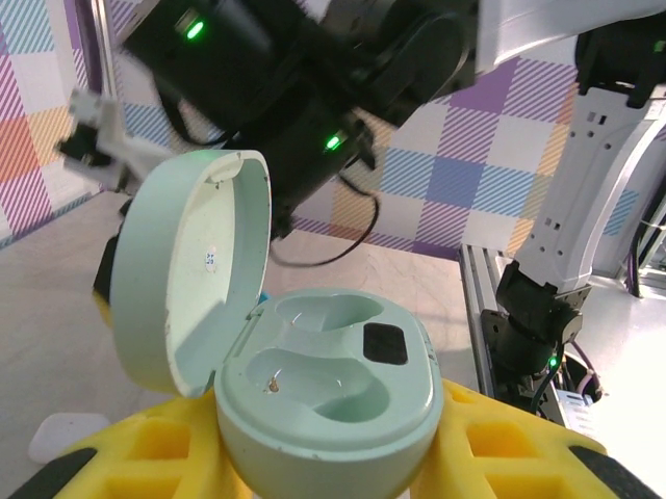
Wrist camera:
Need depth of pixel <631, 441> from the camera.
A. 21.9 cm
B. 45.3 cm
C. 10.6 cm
B. 45.3 cm
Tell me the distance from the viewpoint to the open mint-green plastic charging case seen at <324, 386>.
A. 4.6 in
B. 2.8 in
B. 2.8 in
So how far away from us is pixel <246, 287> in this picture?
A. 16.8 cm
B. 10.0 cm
B. 10.0 cm
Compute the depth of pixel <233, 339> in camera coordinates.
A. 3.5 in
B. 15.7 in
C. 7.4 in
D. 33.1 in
A. 3.5 in
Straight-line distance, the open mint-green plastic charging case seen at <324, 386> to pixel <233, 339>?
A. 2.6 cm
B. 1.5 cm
A. 2.6 cm
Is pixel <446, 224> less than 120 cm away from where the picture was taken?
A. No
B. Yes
B. Yes
